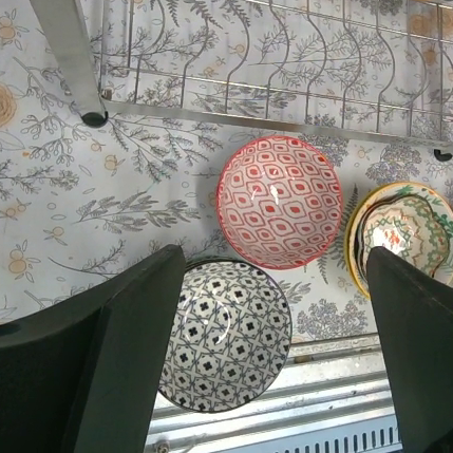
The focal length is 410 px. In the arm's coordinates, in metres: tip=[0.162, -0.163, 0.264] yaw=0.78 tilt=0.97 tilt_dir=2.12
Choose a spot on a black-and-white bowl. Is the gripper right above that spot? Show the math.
Black-and-white bowl: pixel (224, 336)
Going straight down, the gripper lands at: (190, 240)
Error right in the picture ~ 0.025 m
Error up in the picture ~ -0.083 m
Picture right, in the arm's axes = (cos(yaw), sin(yaw)) = (cos(0.78), sin(0.78)) = (0.711, 0.703)
Picture up, in the arm's axes = (-sin(yaw), cos(yaw)) = (-0.703, 0.711)
Move = error right * picture right + error up * picture up = 0.025 * (0.711, 0.703) + (-0.083) * (-0.703, 0.711) = (0.076, -0.041) m
Target = tip + move = (0.162, -0.163) + (0.076, -0.041) = (0.238, -0.204) m
Length of the move = sqrt(0.076**2 + (-0.041)**2) = 0.086 m
Lined up (within 0.02 m)? 0.086 >= 0.02, so no
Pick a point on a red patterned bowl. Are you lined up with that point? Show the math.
Red patterned bowl: pixel (279, 201)
Going straight down, the gripper lands at: (190, 240)
Error right in the picture ~ 0.085 m
Error up in the picture ~ 0.039 m
Picture right, in the arm's axes = (cos(yaw), sin(yaw)) = (cos(0.78), sin(0.78)) = (0.711, 0.703)
Picture up, in the arm's axes = (-sin(yaw), cos(yaw)) = (-0.703, 0.711)
Move = error right * picture right + error up * picture up = 0.085 * (0.711, 0.703) + 0.039 * (-0.703, 0.711) = (0.033, 0.087) m
Target = tip + move = (0.162, -0.163) + (0.033, 0.087) = (0.195, -0.076) m
Length of the move = sqrt(0.033**2 + 0.087**2) = 0.093 m
Lined up (within 0.02 m)? 0.093 >= 0.02, so no
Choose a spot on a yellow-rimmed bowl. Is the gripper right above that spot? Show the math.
Yellow-rimmed bowl: pixel (444, 208)
Going straight down, the gripper lands at: (190, 240)
Error right in the picture ~ 0.236 m
Error up in the picture ~ 0.031 m
Picture right, in the arm's axes = (cos(yaw), sin(yaw)) = (cos(0.78), sin(0.78)) = (0.711, 0.703)
Picture up, in the arm's axes = (-sin(yaw), cos(yaw)) = (-0.703, 0.711)
Move = error right * picture right + error up * picture up = 0.236 * (0.711, 0.703) + 0.031 * (-0.703, 0.711) = (0.146, 0.188) m
Target = tip + move = (0.162, -0.163) + (0.146, 0.188) = (0.308, 0.025) m
Length of the move = sqrt(0.146**2 + 0.188**2) = 0.238 m
Lined up (within 0.02 m)? 0.238 >= 0.02, so no
